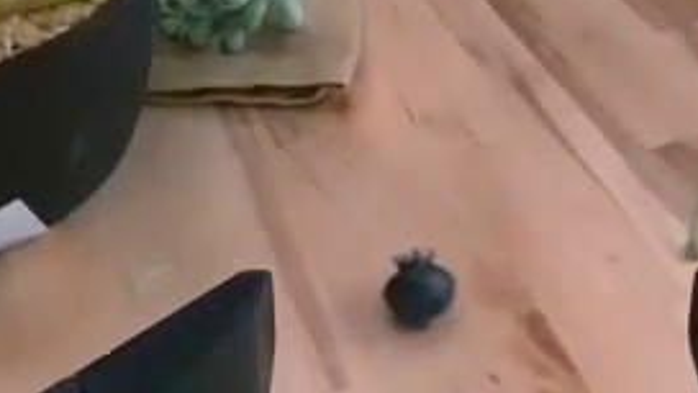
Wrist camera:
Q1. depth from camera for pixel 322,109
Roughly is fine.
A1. 23cm

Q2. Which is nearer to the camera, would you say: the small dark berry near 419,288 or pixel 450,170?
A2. The small dark berry near 419,288

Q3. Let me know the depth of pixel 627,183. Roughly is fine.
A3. 21cm

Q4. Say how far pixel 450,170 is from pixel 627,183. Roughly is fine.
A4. 5cm

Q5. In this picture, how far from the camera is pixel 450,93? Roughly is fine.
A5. 24cm

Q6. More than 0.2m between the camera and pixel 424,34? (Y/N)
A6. Y

